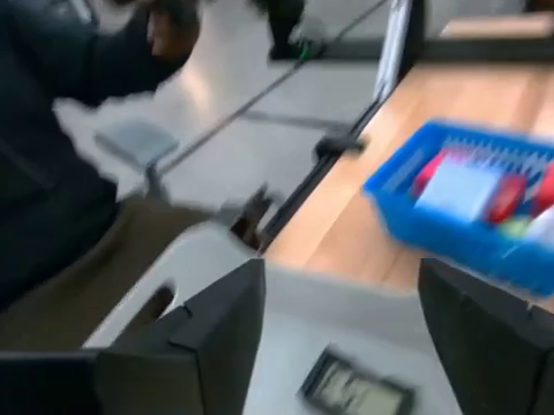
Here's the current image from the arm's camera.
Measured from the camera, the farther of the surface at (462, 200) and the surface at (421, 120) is the surface at (421, 120).
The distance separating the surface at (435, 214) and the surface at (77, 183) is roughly 60.0 cm.
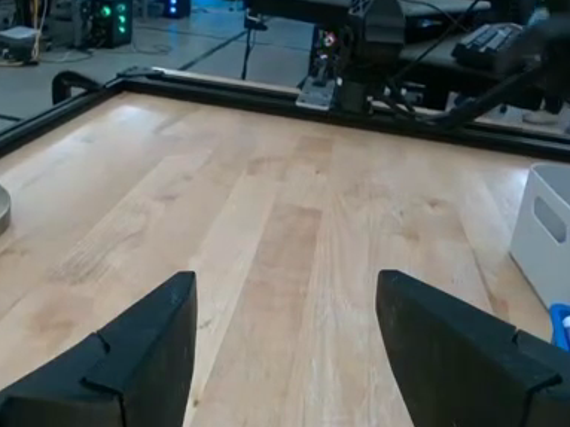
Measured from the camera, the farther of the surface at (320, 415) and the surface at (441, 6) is the surface at (441, 6).
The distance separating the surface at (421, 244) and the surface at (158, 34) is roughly 500.6 cm.
